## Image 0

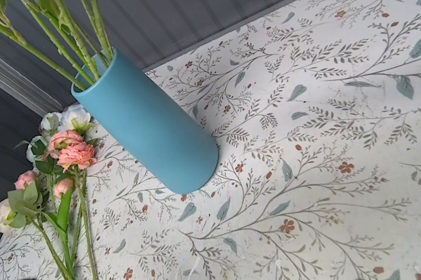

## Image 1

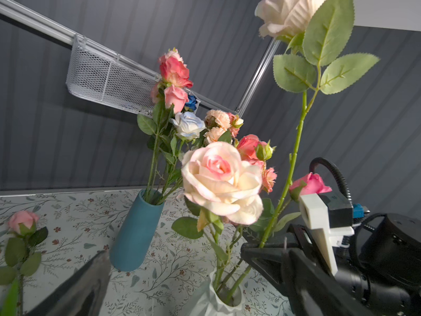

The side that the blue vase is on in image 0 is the left.
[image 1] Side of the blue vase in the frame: left.
